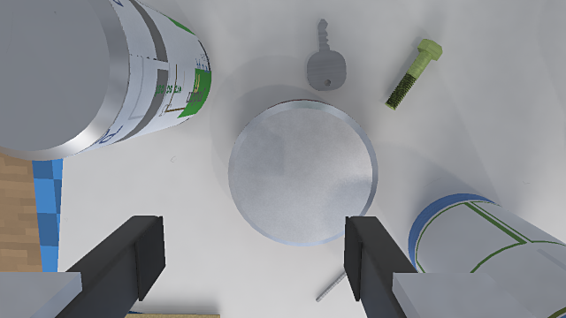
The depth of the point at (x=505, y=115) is 230 mm.
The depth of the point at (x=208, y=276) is 259 mm.
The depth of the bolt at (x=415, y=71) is 218 mm.
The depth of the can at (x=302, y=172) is 207 mm.
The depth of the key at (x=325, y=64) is 226 mm.
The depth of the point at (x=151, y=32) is 141 mm.
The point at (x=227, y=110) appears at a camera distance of 237 mm.
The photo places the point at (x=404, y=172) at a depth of 240 mm.
